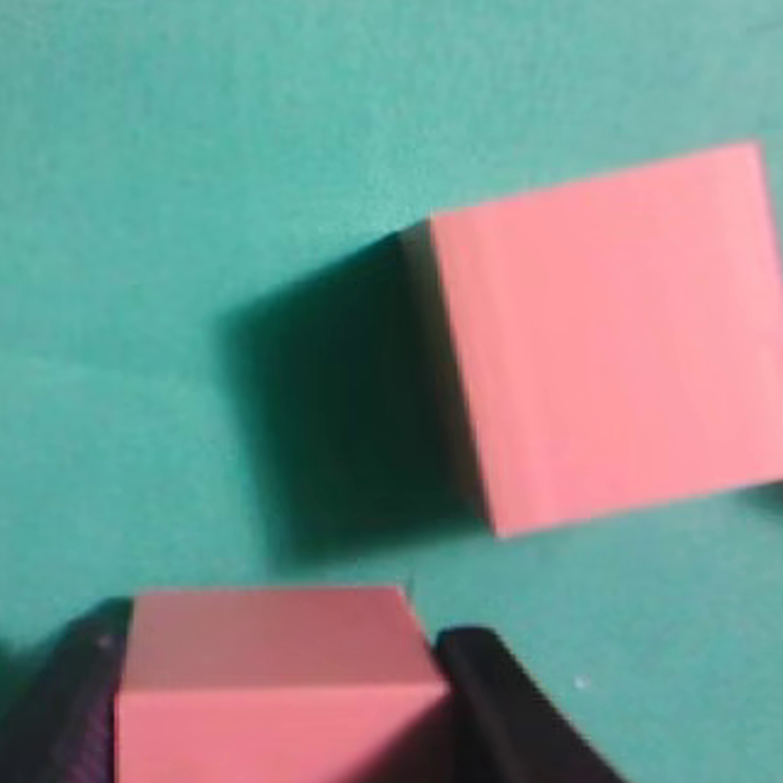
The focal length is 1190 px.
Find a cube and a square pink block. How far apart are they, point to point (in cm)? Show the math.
Cube: at (283, 711), depth ≈ 10.2 cm
Square pink block: at (611, 314), depth ≈ 10.8 cm
Offset across the image ≈ 4.5 cm
Depth offset = 10.8 − 10.2 = 0.6 cm
Straight-line distance = √(offset across the image² + depth offset²) = √(4.5² + 0.6²) = 4.5 cm
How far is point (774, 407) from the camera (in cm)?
10.8
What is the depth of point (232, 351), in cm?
13.9
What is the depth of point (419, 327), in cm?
13.8
